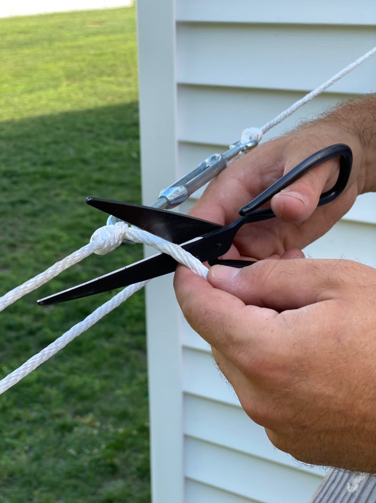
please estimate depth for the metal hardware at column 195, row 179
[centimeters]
53.3 centimeters
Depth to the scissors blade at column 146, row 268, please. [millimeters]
482 millimeters
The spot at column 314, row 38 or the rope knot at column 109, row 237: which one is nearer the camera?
The rope knot at column 109, row 237
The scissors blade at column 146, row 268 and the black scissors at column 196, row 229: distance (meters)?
0.047 meters
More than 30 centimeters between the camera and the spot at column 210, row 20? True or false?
True
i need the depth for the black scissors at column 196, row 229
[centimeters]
51.1 centimeters
